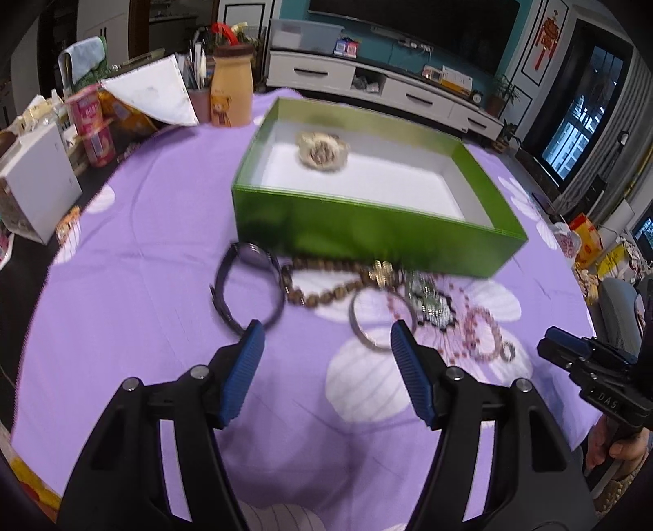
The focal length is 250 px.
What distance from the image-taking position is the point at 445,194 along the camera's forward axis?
0.34 m

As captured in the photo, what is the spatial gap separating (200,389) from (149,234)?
202 millimetres

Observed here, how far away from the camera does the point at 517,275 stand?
10.72 inches

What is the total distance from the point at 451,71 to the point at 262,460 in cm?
251.1

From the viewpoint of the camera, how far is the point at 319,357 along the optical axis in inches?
6.80

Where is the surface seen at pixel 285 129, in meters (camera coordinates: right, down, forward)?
(-0.057, -0.179, 0.313)

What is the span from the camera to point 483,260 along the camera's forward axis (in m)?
0.22

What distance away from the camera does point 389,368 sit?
177mm

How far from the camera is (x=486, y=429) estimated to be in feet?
0.49

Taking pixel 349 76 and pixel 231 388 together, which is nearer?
pixel 231 388

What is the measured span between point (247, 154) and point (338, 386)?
18.8 centimetres

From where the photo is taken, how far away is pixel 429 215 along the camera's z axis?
175 millimetres

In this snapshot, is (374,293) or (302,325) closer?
(302,325)

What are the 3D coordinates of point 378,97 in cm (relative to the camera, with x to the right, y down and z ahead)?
(38.9, -120.6, 156.4)

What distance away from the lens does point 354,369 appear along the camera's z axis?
0.17 meters

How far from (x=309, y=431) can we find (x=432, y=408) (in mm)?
112

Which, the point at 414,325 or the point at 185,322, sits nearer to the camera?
the point at 185,322

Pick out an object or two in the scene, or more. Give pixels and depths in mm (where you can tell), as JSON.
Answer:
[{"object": "white carton", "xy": [37, 184]}, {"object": "cream watch", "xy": [323, 149], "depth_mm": 284}, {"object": "green box", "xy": [367, 229], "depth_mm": 187}, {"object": "dark watch", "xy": [245, 286], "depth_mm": 194}, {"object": "tan bottle", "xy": [231, 90], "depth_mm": 295}, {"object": "silver bangle", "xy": [380, 319]}]
